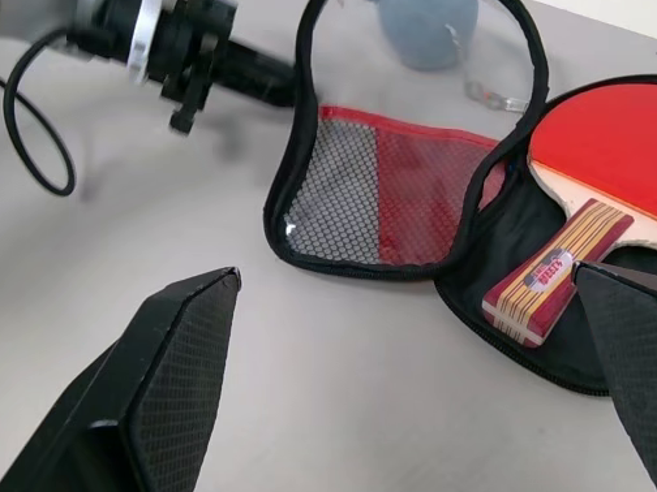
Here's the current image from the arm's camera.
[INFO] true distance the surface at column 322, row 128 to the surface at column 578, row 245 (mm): 161
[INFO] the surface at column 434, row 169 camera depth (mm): 303
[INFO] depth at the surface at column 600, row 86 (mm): 328
